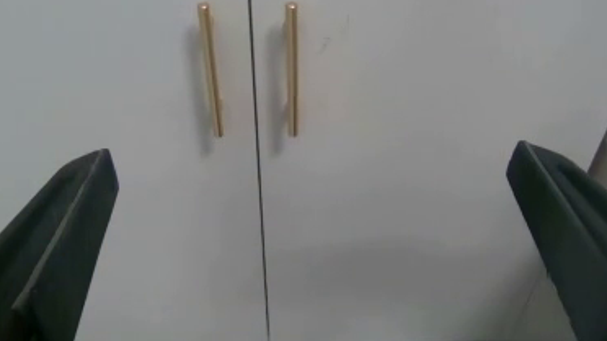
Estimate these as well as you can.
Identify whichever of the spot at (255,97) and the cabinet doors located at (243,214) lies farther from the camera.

The cabinet doors located at (243,214)

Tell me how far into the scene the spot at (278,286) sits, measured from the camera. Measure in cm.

~76.7 centimetres

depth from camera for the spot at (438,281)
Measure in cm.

~77.8 centimetres

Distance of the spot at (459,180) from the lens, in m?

~0.655 metres

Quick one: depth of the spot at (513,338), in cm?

~87.8 centimetres

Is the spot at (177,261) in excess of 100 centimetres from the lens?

Nope

